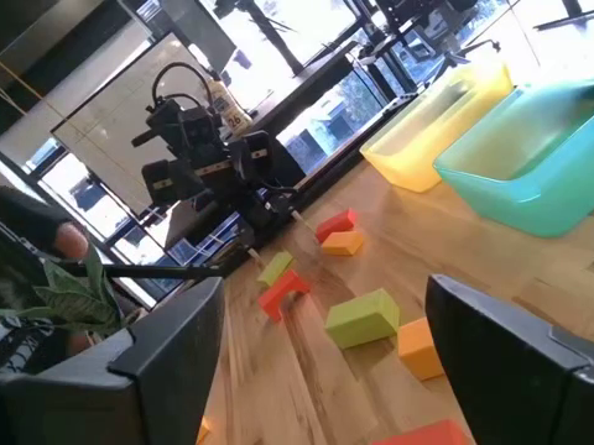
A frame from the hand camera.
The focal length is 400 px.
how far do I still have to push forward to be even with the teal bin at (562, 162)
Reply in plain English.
Still 18.2cm.
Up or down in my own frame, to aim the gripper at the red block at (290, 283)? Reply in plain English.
For pointing at the red block at (290, 283), the required vertical shift in the gripper's frame is down.
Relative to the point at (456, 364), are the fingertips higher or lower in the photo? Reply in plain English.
The fingertips are higher in the photo.
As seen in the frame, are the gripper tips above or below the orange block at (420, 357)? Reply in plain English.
The gripper tips appear above the orange block at (420, 357) in the frame.
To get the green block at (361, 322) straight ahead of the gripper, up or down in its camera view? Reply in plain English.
Go down to aim at the green block at (361, 322).
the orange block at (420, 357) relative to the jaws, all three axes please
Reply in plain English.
8.0cm right, 13.2cm down and 13.6cm forward to reach the orange block at (420, 357).
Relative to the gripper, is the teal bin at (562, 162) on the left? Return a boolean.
false
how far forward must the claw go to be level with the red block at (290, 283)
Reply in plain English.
37.6cm.
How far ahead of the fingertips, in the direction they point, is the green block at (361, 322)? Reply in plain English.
It's 20.4cm.
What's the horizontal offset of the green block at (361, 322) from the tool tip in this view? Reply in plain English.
Best guess: 5.1cm right.
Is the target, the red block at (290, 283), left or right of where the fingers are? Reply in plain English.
It's left for the red block at (290, 283).
